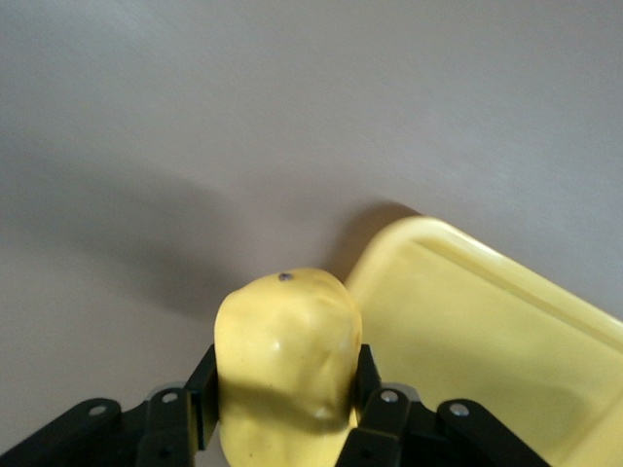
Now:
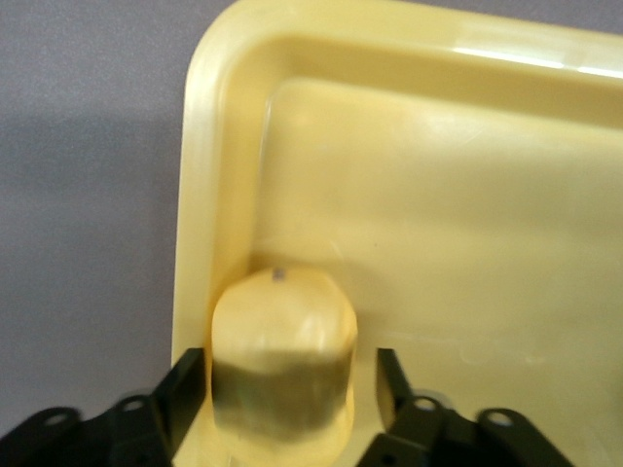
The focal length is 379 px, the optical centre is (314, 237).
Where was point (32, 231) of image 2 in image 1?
[185, 267]
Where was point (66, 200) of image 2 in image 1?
[222, 255]
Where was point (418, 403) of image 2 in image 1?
on the gripper
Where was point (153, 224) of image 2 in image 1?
hidden
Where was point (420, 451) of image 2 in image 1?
on the gripper
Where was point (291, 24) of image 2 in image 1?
[431, 228]
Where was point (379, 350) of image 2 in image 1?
on the gripper
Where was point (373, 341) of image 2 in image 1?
hidden
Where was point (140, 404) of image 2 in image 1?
on the gripper
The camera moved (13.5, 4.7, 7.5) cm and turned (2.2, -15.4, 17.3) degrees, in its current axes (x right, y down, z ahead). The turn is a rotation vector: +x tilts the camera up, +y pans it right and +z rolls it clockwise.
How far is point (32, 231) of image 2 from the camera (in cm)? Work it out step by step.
Match in image 1: (185, 267)
Lens distortion: small
Corrected for the turn = (185, 267) rotated by (-2.2, 15.4, -17.3) degrees = (306, 300)
Shift in x = 306 − 32 = 274 px
Pixels from centre = 306 − 314 = -8 px
Depth = (focal length × move right − pixels from centre × move ahead) ÷ shift = (379 × 13.5 − (-8) × 7.5) ÷ 274 = (5116.5 − (-60)) ÷ 274 = 5176.5 ÷ 274 = 18.9 cm
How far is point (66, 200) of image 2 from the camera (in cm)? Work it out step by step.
Match in image 1: (222, 255)
Lens distortion: small
Corrected for the turn = (222, 255) rotated by (-2.2, 15.4, -17.3) degrees = (335, 280)
Shift in x = 335 − 66 = 269 px
Pixels from centre = 335 − 314 = 21 px
Depth = (focal length × move right − pixels from centre × move ahead) ÷ shift = (379 × 13.5 − 21 × 7.5) ÷ 269 = (5116.5 − 157.5) ÷ 269 = 4959 ÷ 269 = 18.4 cm
